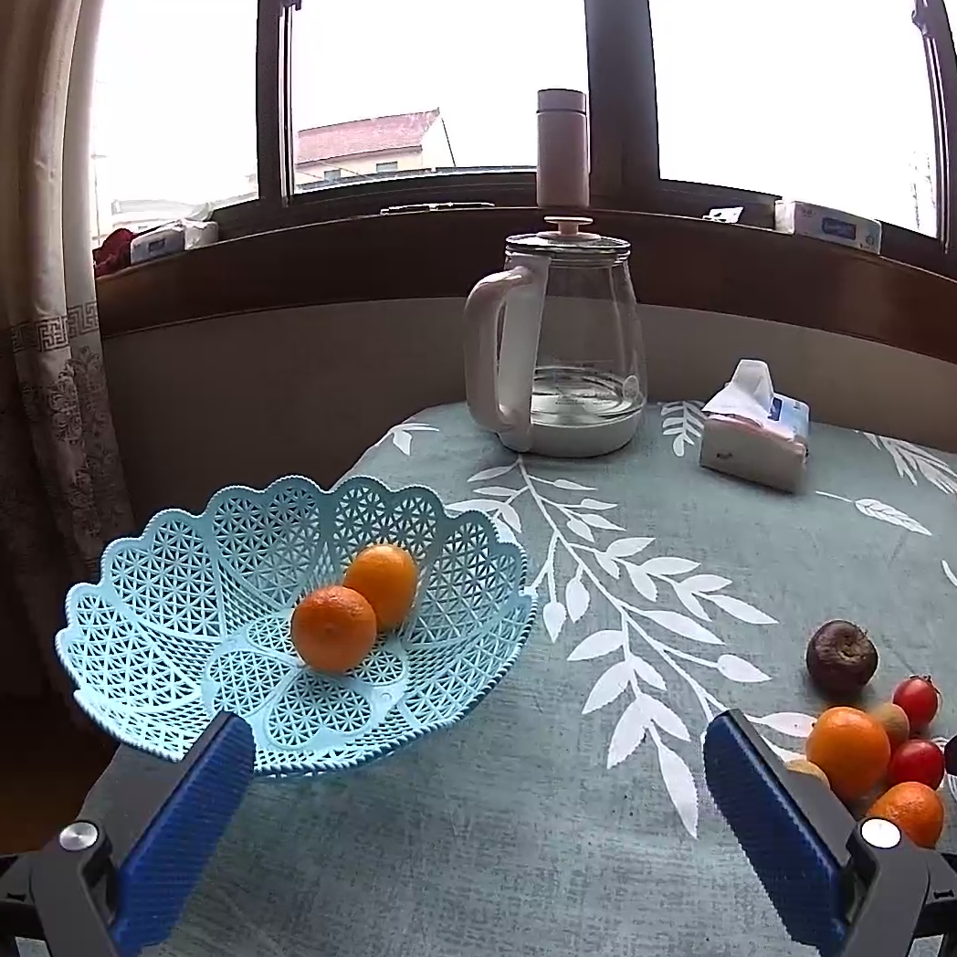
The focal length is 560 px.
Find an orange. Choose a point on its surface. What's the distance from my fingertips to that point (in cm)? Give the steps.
Where the fingertips would meet: at (473, 707), depth ~ 13.1 cm
Orange: at (335, 626), depth ~ 24.4 cm
Forward = object depth - fingertip depth = 24.4 - 13.1 = 11.3 cm
Right of the fingertips ~ -6.2 cm
Down from the fingertips ~ -0.5 cm
Straight-line distance = sqrt(forward**2 + right**2 + down**2) = sqrt(11.3**2 + (-6.2)**2 + (-0.5)**2) = 12.9 cm
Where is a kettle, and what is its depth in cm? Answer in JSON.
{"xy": [553, 334], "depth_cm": 44.9}
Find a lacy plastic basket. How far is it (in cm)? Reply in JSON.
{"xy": [178, 636], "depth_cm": 26.4}
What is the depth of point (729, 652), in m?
0.279
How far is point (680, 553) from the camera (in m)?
0.352
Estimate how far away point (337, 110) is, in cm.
67.0
